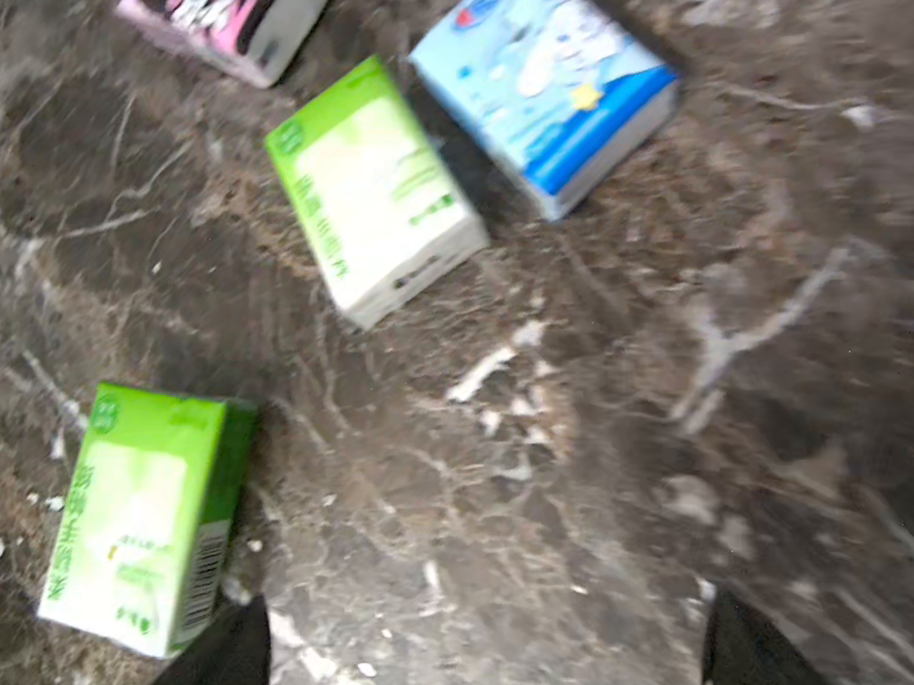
Suppose the light blue cartoon-print pack at (545, 79) gets carried past the green pack at (136, 573) to its far side. Would it go right or left across the image?
Answer: left
Panning a tight window horizontally from the light blue cartoon-print pack at (545, 79) toward the green pack at (136, 573): is that a pan to the left or right?
Answer: left
